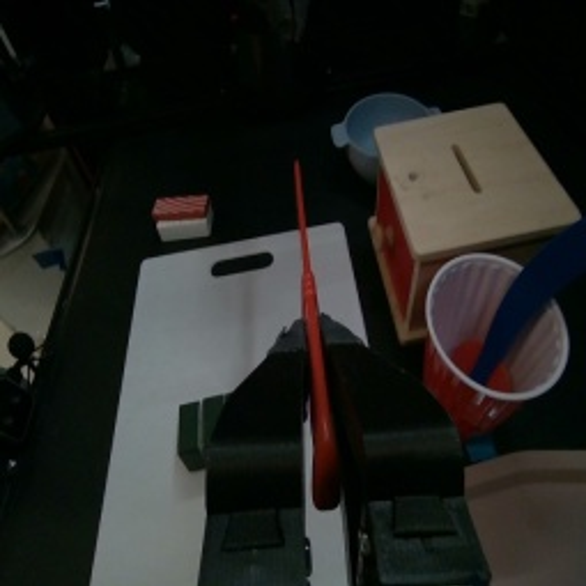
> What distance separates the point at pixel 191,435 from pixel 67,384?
18.8 cm.
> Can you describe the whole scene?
A black gripper holds a thin red knife-like tool upright over a white cutting board on a dark table. A dark green object lies on the board, and a small red-and-white block sits beyond it. To the right are a wooden box with a slot in its top, a pale blue bowl, and a red-and-white cup with a blue utensil in it.
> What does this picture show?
It shows a gripper holding a red knife-like tool above a white cutting board, with a wooden box, a cup and a bowl nearby on a dark table.
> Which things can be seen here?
A black gripper, a red knife-like tool, a white cutting board, a dark green object, a red-and-white block, a wooden box, a light blue bowl, and a cup with a blue utensil.
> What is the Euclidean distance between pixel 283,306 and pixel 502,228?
23.8 cm.
